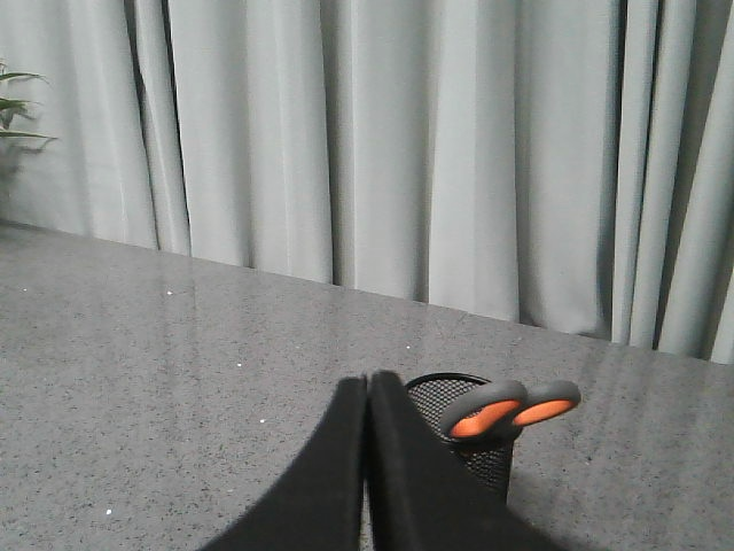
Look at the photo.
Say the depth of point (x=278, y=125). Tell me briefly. The camera's distance to point (x=278, y=125) comes out to 32.8 inches.
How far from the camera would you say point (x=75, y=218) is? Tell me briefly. The range from the camera to point (x=75, y=218) is 41.8 inches.
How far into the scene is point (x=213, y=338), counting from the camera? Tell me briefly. The z-distance from the camera to point (x=213, y=338) is 26.9 inches.
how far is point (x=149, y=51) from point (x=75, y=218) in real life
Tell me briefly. The estimated distance from point (x=149, y=51) to point (x=75, y=218) is 15.1 inches.
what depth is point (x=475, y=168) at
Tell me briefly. Along the camera's viewing axis, point (x=475, y=168) is 28.2 inches out.
